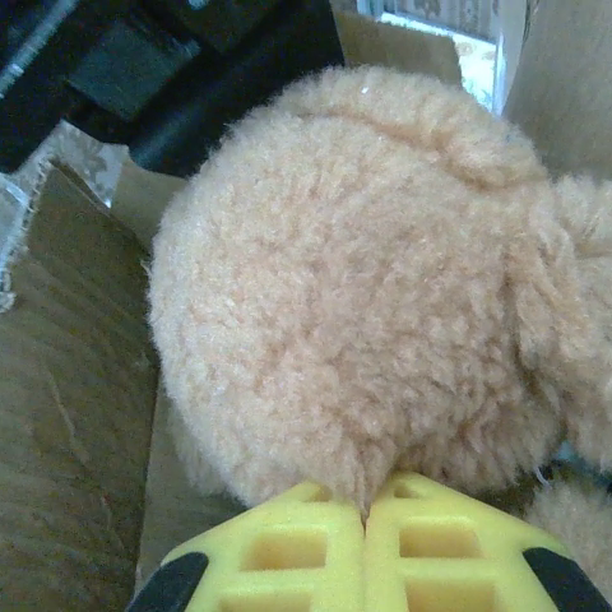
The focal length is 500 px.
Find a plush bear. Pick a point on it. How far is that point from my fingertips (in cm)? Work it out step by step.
Where the fingertips would meet: at (364, 495), depth ≈ 9.3 cm
Plush bear: at (380, 281), depth ≈ 7.8 cm
Forward = object depth − fingertip depth = 7.8 − 9.3 = -1.5 cm
Right of the fingertips ≈ 0.2 cm
Down from the fingertips ≈ -3.9 cm
Straight-line distance = √(forward² + right² + down²) = √((-1.5)² + 0.2² + (-3.9)²) = 4.2 cm
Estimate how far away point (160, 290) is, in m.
0.10
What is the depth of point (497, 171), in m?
0.08
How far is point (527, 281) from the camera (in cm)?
8.0
